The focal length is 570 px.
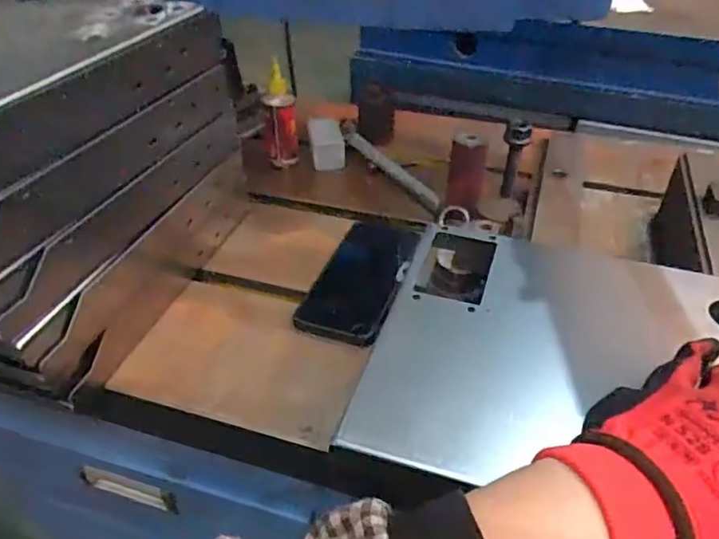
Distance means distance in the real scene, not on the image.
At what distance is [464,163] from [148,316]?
0.361 meters

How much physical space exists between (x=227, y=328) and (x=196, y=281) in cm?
10.5

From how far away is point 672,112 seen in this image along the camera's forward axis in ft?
3.684

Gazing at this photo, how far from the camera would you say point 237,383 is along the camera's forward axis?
0.472 m

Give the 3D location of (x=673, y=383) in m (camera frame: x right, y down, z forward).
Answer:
(0.150, 0.055, 0.268)

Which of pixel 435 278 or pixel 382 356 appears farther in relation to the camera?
pixel 435 278

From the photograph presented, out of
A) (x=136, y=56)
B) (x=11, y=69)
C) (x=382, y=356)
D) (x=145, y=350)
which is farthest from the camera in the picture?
(x=11, y=69)

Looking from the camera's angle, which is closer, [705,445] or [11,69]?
[705,445]

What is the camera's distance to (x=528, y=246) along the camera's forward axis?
0.406 meters

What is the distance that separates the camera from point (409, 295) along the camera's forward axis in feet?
1.202

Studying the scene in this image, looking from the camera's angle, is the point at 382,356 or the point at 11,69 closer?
the point at 382,356

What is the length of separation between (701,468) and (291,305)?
0.379 m

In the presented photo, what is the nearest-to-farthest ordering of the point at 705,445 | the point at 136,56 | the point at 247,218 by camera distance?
the point at 705,445 < the point at 136,56 < the point at 247,218

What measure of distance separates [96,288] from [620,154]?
0.666m

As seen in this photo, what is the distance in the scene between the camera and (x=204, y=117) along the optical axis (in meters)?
0.519

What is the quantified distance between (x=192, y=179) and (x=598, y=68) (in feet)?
3.074

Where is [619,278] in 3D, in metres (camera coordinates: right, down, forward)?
(0.175, 0.006, 0.377)

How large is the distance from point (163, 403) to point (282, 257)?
0.220 metres

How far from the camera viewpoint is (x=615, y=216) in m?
0.651

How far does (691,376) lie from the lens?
0.276m

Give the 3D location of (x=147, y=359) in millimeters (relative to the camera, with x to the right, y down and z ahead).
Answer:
(-182, 77, 487)

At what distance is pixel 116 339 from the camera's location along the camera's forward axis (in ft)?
1.563

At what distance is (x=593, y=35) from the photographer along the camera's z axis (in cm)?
111.6
